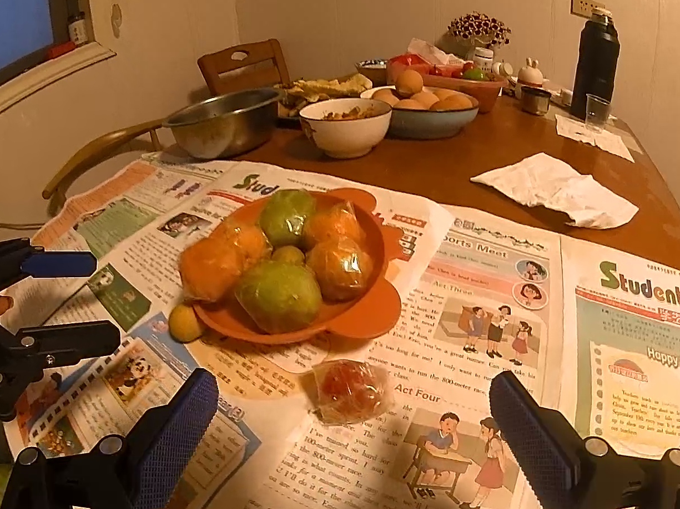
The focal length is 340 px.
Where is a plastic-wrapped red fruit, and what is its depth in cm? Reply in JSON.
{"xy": [352, 391], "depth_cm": 14.8}
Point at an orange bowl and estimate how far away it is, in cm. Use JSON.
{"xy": [364, 318], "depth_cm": 17.9}
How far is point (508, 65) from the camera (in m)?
0.699
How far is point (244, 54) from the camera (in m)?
1.071
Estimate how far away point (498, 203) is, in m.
0.312
